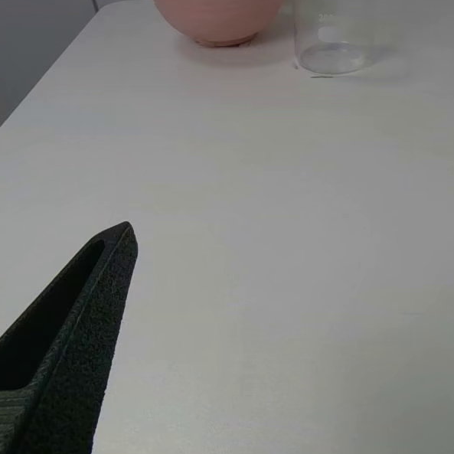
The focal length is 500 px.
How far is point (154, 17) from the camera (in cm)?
57.0
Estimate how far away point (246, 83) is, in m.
0.44
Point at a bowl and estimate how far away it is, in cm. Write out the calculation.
Pixel: (220, 11)
Edge pixels: (161, 13), (276, 13)
Apparent span = 276 - 161 = 115 px
Real span: about 11.2 cm
Depth = focal length * real span / apparent span = 500 * 11.2 / 115 = 48.7 cm
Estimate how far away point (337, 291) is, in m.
0.27
